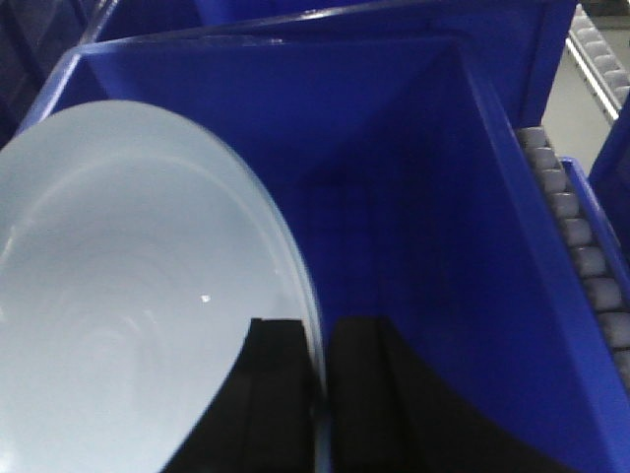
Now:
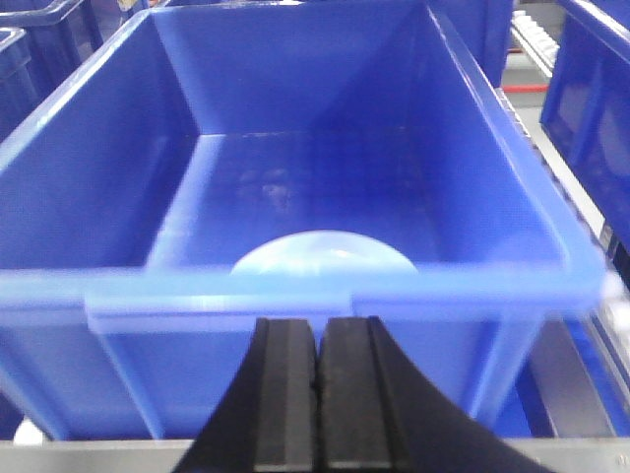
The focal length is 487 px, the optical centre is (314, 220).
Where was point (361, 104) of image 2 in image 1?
[367, 158]
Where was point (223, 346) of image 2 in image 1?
out of view
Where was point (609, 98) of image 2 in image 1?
out of view
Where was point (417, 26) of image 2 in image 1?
[445, 73]
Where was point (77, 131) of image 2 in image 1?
out of view
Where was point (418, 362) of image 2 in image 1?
out of view
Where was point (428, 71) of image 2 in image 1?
[462, 157]
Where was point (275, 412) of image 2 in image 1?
on the gripper
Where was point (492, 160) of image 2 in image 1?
[590, 445]
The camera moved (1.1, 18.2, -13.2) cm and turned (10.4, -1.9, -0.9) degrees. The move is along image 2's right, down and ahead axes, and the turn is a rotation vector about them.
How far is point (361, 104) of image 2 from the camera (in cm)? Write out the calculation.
In image 1: (367, 158)
Lens distortion: small
Without the rotation = (367, 158) rotated by (-10.4, 1.9, 0.9) degrees = (383, 248)
Parallax in y = 248 - 104 = 144 px
Pixels from centre = 248 - 220 = 28 px
Depth = (focal length * move down - pixels from centre * move ahead) / parallax = (487 * 18.2 - 28 * (-13.2)) / 144 = (8863.4 - (-369.6)) / 144 = 9233 / 144 = 64.1 cm
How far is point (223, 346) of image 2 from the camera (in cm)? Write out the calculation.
In image 1: out of view, so can't triangulate
Depth: about 26.2 cm
